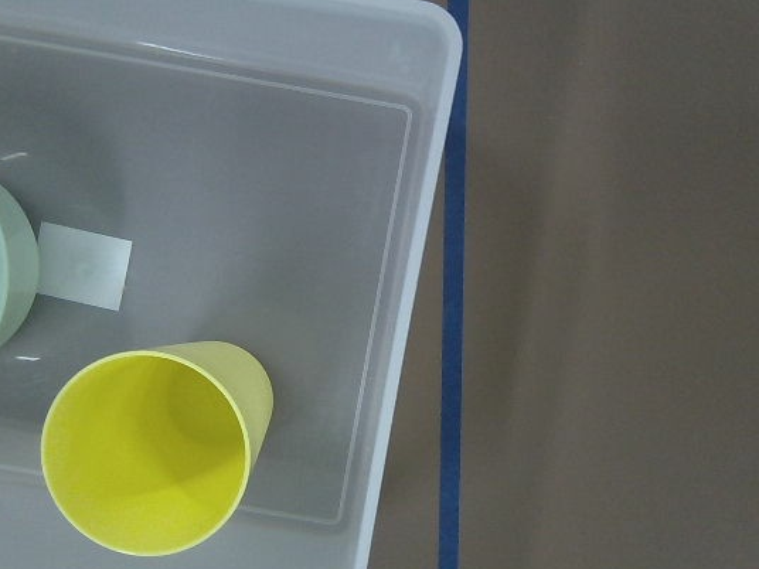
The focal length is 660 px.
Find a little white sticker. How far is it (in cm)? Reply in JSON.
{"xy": [84, 265], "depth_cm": 31.9}
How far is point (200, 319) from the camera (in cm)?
32.0
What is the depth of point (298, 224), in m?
0.316
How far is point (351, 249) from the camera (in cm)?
31.7
